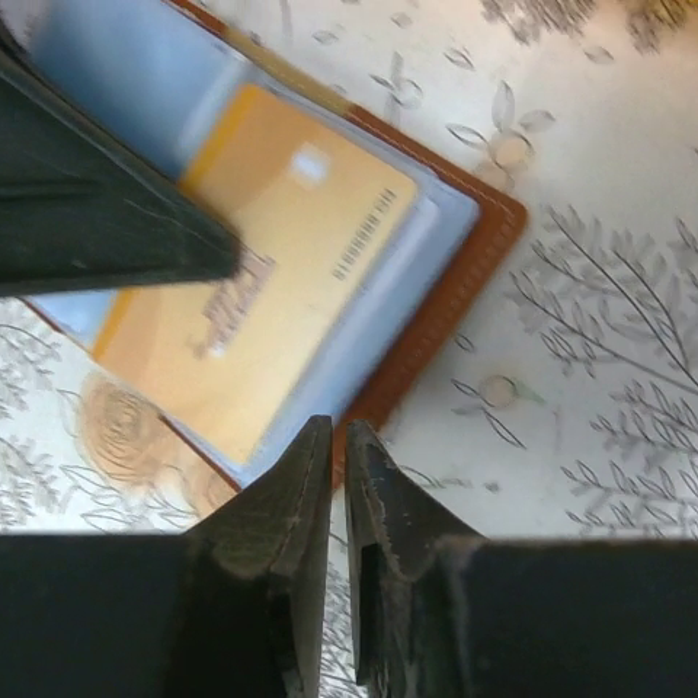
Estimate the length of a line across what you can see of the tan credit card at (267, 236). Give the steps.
Physical size ~ 8.5 cm
Opposite edges: (157, 404), (336, 132)
Size in the image = sqrt((336 - 157)**2 + (404 - 132)**2) = 326 px
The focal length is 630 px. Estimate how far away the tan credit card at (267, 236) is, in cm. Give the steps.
Depth = focal length * physical size / size in the image = 630 * 8.5 / 326 = 16.4 cm
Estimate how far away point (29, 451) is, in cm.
21.0
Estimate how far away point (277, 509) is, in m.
0.090
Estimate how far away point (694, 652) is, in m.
0.030
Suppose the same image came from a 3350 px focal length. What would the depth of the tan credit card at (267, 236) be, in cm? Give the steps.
Depth = focal length * physical size / size in the image = 3350 * 8.5 / 326 = 87.3 cm
